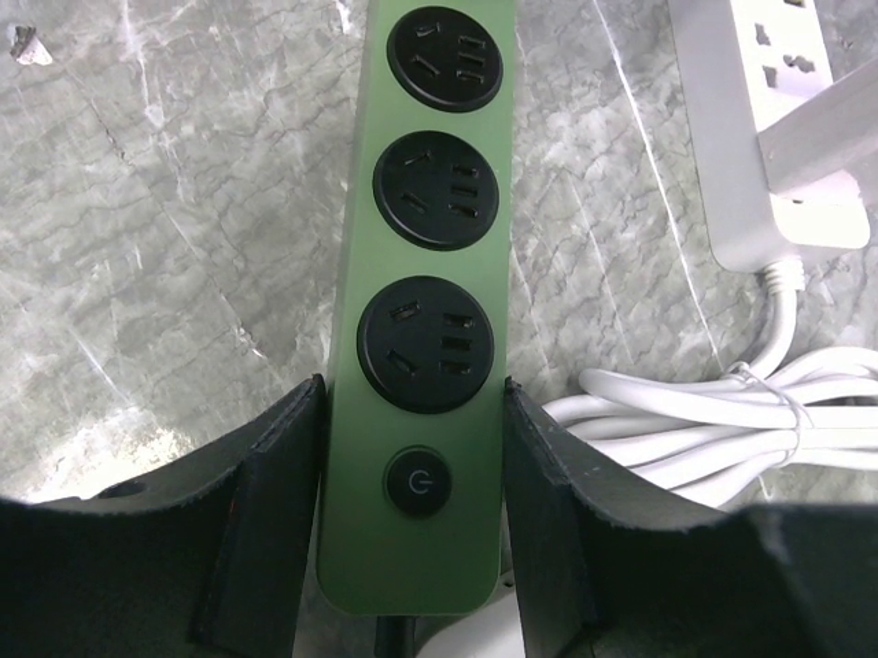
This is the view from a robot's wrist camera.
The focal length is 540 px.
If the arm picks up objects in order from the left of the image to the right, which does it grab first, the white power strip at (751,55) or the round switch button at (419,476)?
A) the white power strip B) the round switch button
B

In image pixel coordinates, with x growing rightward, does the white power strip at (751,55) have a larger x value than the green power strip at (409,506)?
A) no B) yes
B

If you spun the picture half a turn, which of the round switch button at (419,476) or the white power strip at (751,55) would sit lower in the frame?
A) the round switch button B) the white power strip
B

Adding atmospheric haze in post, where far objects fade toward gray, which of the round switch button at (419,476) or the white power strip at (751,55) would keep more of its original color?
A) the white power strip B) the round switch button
B

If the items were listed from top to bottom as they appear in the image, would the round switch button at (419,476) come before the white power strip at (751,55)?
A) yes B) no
B

